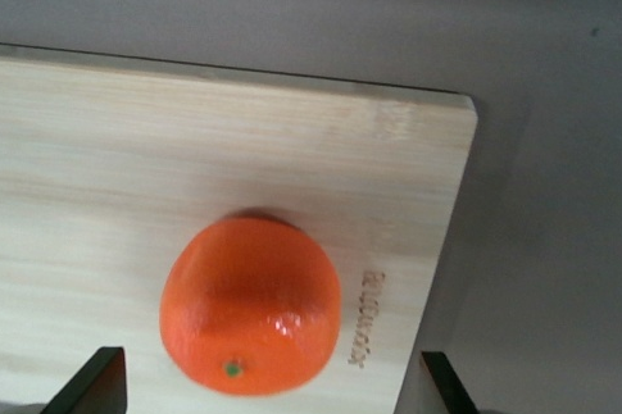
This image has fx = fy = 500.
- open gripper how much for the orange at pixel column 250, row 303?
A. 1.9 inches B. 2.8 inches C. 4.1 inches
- B
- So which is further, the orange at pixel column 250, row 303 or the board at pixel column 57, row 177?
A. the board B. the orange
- A
